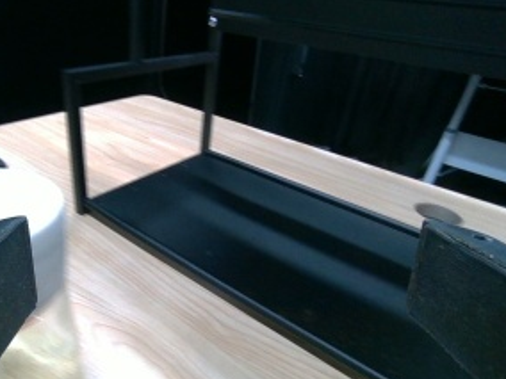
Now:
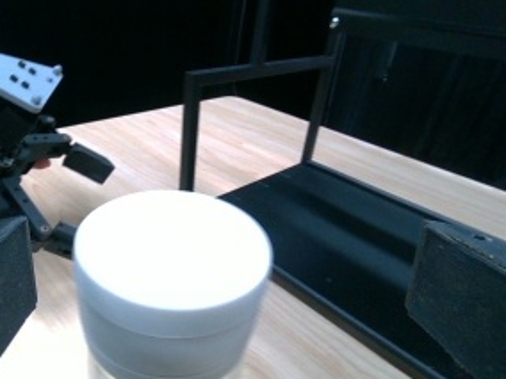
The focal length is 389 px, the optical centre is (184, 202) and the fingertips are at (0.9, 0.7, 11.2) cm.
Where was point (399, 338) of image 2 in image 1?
[271, 302]
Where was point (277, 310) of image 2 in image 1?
[158, 283]
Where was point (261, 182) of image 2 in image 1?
[160, 173]
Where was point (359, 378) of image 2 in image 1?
[224, 332]
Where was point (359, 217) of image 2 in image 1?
[248, 198]
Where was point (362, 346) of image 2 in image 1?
[233, 307]
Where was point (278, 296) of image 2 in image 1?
[161, 270]
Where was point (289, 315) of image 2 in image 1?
[169, 287]
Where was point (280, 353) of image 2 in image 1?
[157, 320]
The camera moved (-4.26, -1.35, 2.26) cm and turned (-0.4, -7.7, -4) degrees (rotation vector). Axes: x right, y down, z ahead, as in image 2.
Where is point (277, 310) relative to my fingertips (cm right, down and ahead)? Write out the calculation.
In image 1: (158, 283)
Lens distortion: small
With the camera's turn undone = (158, 283) rotated by (0.4, 7.7, 4) degrees = (205, 280)
Disparity in x = 205 - 277 = -72 px
Pixels from centre = 205 - 184 = 21 px
Depth = (focal length × move right - pixels from centre × move ahead) / disparity = (389 × (-4.26) - 21 × 2.26) / (-72) = (-1657.14 - 47.46) / (-72) = -1704.6 / (-72) = 23.7 cm
Right of the camera = (x - centre x) × depth / focal length = (277 - 184) × 23.7 / 389 = 5.7 cm
Down from the camera = (y - centre y) × depth / focal length = (310 - 202) × 23.7 / 389 = 6.6 cm
From the fingertips = (right, down, depth) - fingertips = (5.7, 6.6, 23.7) - (0.9, 0.7, 11.2) = (4.8, 5.9, 12.5) cm
Between the fingers? no
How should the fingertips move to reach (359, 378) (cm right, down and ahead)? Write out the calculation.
In image 1: (224, 332)
Lens distortion: small
With the camera's turn undone = (224, 332) rotated by (0.4, 7.7, 4) degrees = (268, 336)
Disparity in x = 268 - 359 = -91 px
Pixels from centre = 268 - 184 = 84 px
Depth = (focal length × move right - pixels from centre × move ahead) / disparity = (389 × (-4.26) - 84 × 2.26) / (-91) = (-1657.14 - 189.84) / (-91) = -1846.98 / (-91) = 20.3 cm
Right of the camera = (x - centre x) × depth / focal length = (359 - 184) × 20.3 / 389 = 9.1 cm
Down from the camera = (y - centre y) × depth / focal length = (378 - 202) × 20.3 / 389 = 9.2 cm
From the fingertips = (right, down, depth) - fingertips = (9.1, 9.2, 20.3) - (0.9, 0.7, 11.2) = (8.2, 8.5, 9.1) cm
Between the fingers? no
